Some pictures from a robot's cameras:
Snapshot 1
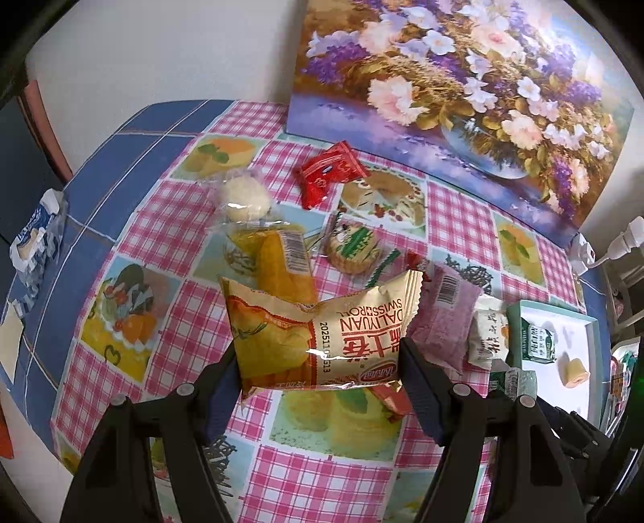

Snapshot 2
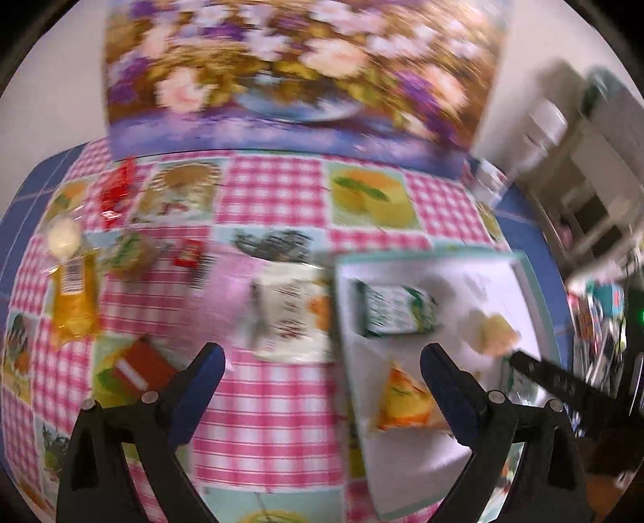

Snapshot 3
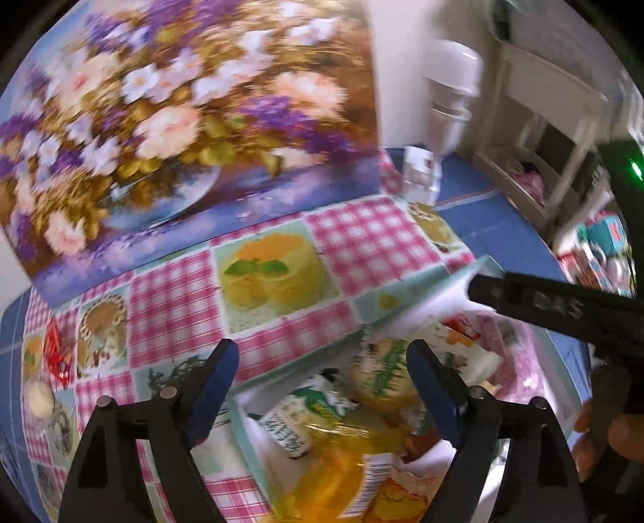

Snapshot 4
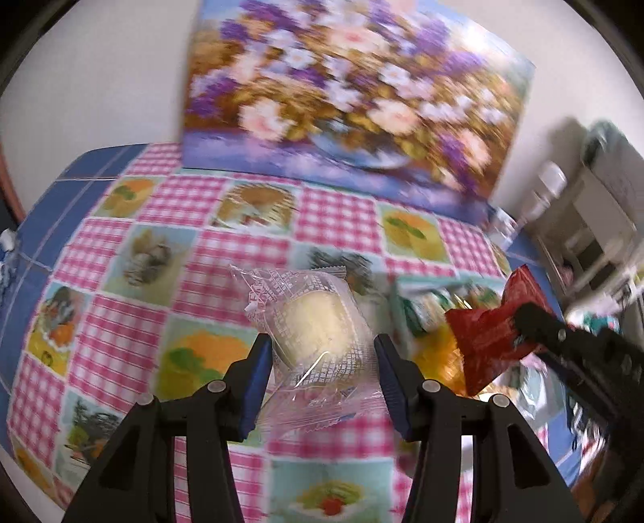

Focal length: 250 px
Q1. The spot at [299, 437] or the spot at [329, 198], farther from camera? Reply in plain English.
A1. I'd go with the spot at [329, 198].

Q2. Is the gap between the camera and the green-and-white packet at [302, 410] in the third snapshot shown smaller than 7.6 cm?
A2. no

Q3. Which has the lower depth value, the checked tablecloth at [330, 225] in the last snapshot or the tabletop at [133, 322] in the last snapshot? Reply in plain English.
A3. The tabletop is in front.

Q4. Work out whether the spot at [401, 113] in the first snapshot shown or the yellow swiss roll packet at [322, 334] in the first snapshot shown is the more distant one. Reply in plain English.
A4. The farther one is the spot at [401, 113] in the first snapshot shown.

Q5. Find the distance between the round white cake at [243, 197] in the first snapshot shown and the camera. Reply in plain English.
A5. 23.1 cm or so.

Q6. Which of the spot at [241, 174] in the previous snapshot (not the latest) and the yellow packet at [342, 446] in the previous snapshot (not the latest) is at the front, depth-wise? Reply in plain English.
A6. The yellow packet at [342, 446] in the previous snapshot (not the latest), I think.

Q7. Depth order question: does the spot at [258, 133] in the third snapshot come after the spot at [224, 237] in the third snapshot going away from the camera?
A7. no

